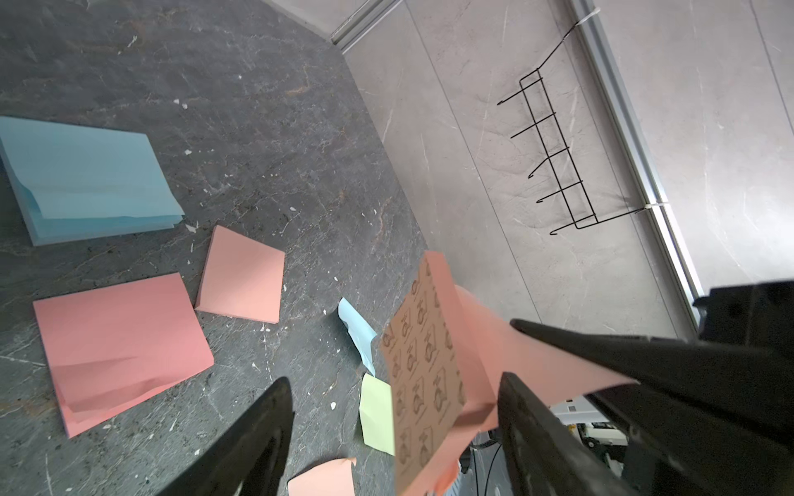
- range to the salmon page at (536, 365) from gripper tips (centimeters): 5.4
